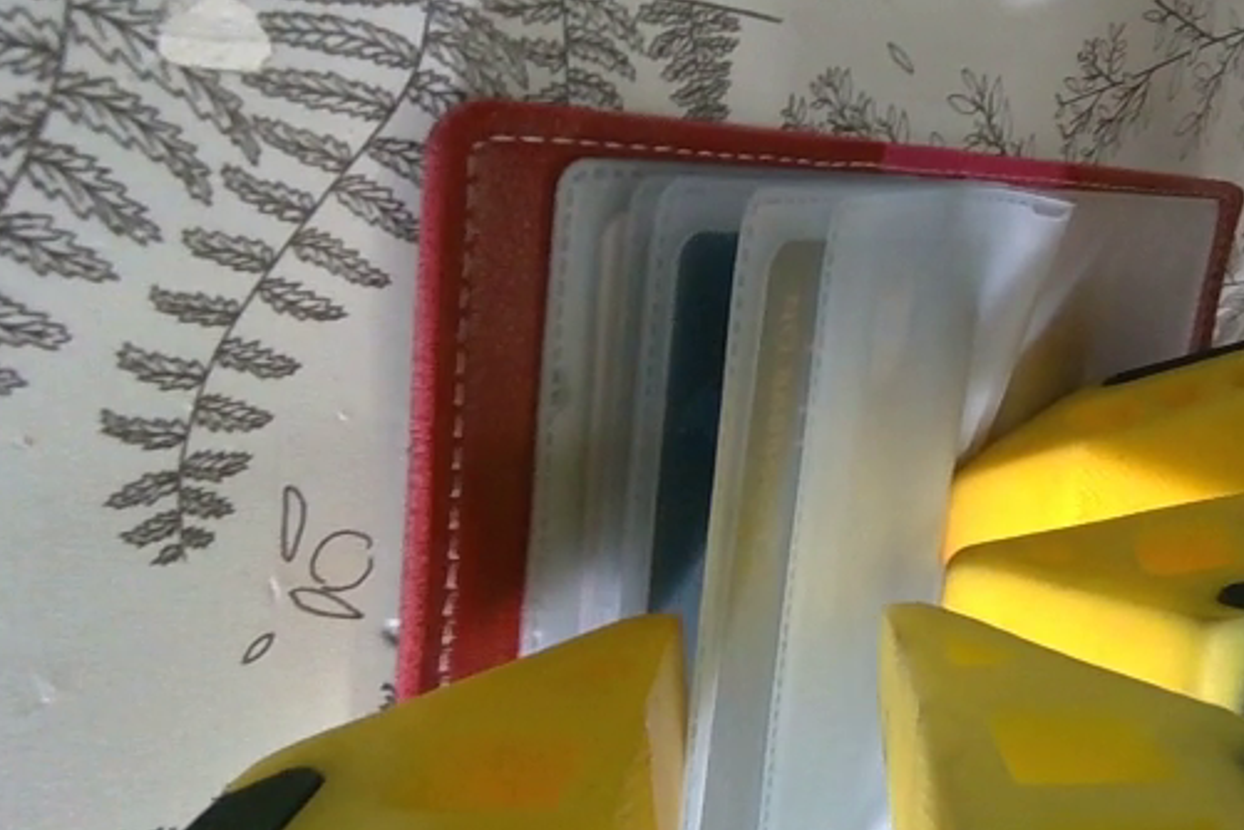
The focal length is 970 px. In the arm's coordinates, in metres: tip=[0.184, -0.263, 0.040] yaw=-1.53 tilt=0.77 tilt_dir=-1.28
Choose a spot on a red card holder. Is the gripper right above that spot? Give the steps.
Red card holder: at (500, 157)
Where the gripper would land: (714, 611)
Offset right in the picture: about -0.014 m
Offset up in the picture: about 0.049 m
Picture right, in the arm's axes = (cos(yaw), sin(yaw)) = (cos(-1.53), sin(-1.53)) = (0.041, -0.999)
Picture up, in the arm's axes = (-sin(yaw), cos(yaw)) = (0.999, 0.041)
Move = offset right * picture right + offset up * picture up = -0.014 * (0.041, -0.999) + 0.049 * (0.999, 0.041) = (0.048, 0.016) m
Target = tip + move = (0.184, -0.263) + (0.048, 0.016) = (0.232, -0.247) m
Distance to move = sqrt(0.048^2 + 0.016^2) = 0.051 m
Lined up (within 0.02 m)? 0.051 >= 0.02, so no
